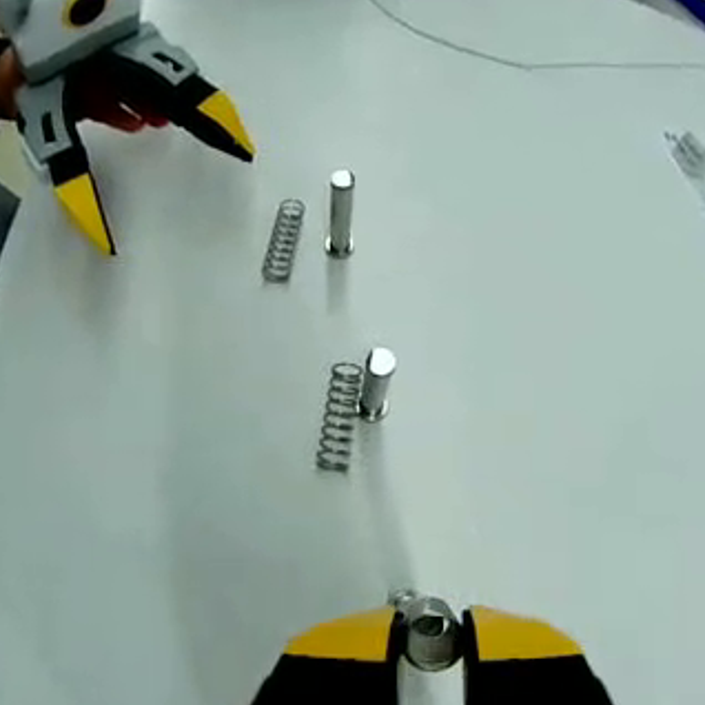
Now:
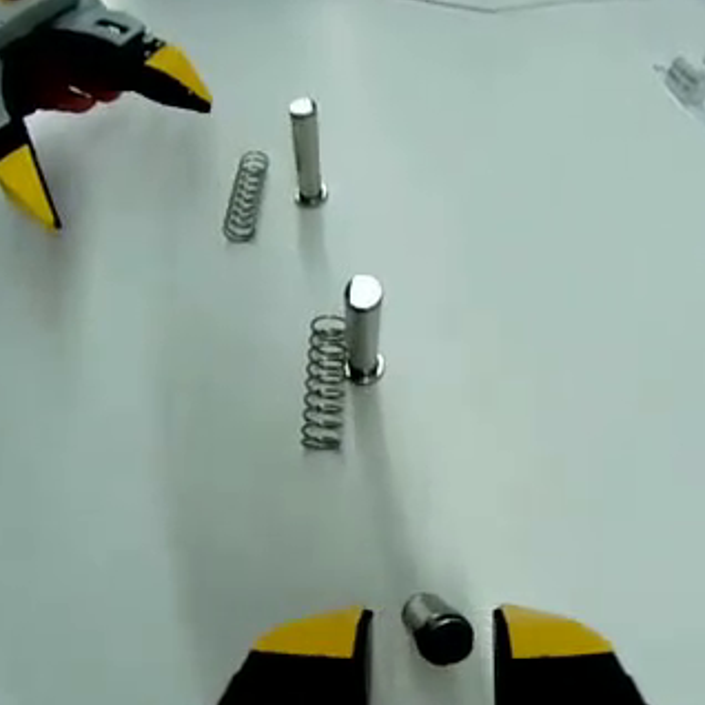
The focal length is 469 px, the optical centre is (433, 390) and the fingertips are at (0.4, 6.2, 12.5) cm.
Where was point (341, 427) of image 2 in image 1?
[350, 454]
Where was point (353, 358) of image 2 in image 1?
[364, 399]
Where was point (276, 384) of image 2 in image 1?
[296, 415]
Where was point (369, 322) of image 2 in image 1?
[381, 383]
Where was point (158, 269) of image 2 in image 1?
[196, 296]
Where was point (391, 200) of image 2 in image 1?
[409, 259]
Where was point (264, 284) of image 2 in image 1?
[293, 325]
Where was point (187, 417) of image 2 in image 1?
[219, 434]
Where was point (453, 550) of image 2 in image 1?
[437, 563]
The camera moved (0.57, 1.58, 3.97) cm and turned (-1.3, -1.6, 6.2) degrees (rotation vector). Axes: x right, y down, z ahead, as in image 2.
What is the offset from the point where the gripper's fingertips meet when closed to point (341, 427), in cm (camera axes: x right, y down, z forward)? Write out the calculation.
Same point in image 1: (350, 454)
Lens distortion: small
Without the rotation = (350, 454) rotated by (1.3, 1.6, -6.2) degrees = (370, 451)
Parallax in x = 370 − 341 = 29 px
Pixels from centre = 370 − 433 = -63 px
Depth = (focal length × move right − pixels from centre × move ahead) ÷ parallax = (469 × 0.57 − (-63) × 3.97) ÷ 29 = (267.33 − (-250.11)) ÷ 29 = 517.44 ÷ 29 = 17.8 cm
Right of the camera = (x − centre x) × depth ÷ focal length = (341 − 433) × 17.8 ÷ 469 = -3.5 cm
Down from the camera = (y − centre y) × depth ÷ focal length = (427 − 390) × 17.8 ÷ 469 = 1.4 cm
Offset = (right, down, depth) − fingertips = (-3.5, 1.4, 17.8) − (0.4, 6.2, 12.5) = (-3.9, -4.8, 5.3) cm
Is that point where the fingertips would close? no
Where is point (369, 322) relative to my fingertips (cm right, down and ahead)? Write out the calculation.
Same point in image 1: (381, 383)
Lens distortion: small
Without the rotation = (381, 383) rotated by (1.3, 1.6, -6.2) degrees = (393, 377)
Parallax in y = 377 − 322 = 55 px
Pixels from centre = 377 − 390 = -13 px
Depth = (focal length × move down − pixels from centre × move ahead) ÷ parallax = (469 × 1.58 − (-13) × 3.97) ÷ 55 = (741.02 − (-51.61)) ÷ 55 = 792.63 ÷ 55 = 14.4 cm
Right of the camera = (x − centre x) × depth ÷ focal length = (369 − 433) × 14.4 ÷ 469 = -2.0 cm
Down from the camera = (y − centre y) × depth ÷ focal length = (322 − 390) × 14.4 ÷ 469 = -2.1 cm
Offset = (right, down, depth) − fingertips = (-2.0, -2.1, 14.4) − (0.4, 6.2, 12.5) = (-2.4, -8.3, 1.9) cm
Is that point where the fingertips would close? no
